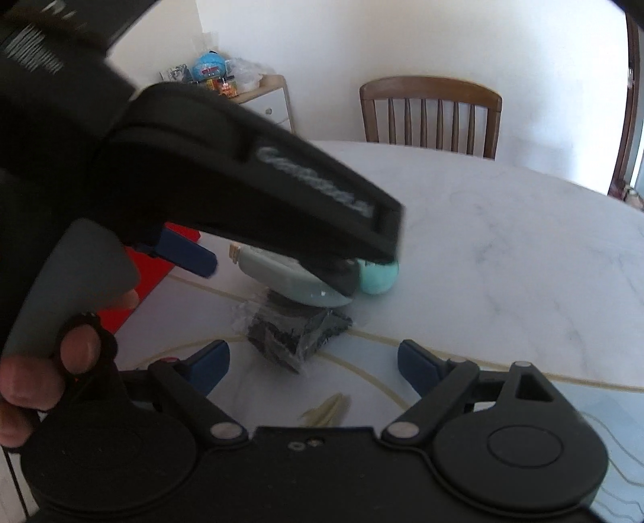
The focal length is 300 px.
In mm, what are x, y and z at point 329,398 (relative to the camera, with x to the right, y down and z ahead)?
(7, 66, 151)

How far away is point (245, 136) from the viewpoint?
6.2 centimetres

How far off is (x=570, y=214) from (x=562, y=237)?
0.180 feet

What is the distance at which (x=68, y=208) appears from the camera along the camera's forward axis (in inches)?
2.41

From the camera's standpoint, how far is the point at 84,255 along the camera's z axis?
0.244 feet

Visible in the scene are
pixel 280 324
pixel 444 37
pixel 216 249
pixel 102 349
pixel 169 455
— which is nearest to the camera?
pixel 169 455

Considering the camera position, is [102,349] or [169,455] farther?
[102,349]

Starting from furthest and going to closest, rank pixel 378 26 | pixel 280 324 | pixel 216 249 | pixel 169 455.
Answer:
pixel 378 26, pixel 216 249, pixel 280 324, pixel 169 455

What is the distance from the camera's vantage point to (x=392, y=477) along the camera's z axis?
0.144ft

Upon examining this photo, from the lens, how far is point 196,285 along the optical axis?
234 mm

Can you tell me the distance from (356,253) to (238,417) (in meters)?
0.119

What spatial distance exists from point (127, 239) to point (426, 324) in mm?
164

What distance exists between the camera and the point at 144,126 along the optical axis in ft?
0.165

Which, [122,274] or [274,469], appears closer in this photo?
[274,469]

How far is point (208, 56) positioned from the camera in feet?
2.927

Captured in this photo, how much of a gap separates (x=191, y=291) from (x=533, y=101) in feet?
3.586

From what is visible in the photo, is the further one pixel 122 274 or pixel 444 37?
pixel 444 37

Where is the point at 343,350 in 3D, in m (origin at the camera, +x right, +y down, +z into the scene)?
(0.016, 0.044, 0.171)

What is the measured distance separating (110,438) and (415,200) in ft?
0.952

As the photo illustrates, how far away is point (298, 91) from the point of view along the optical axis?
1.001 meters

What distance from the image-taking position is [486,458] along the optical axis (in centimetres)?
4.3

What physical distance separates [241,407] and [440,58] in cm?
105.5

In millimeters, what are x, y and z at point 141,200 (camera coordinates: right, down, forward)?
(-46, -19, 67)
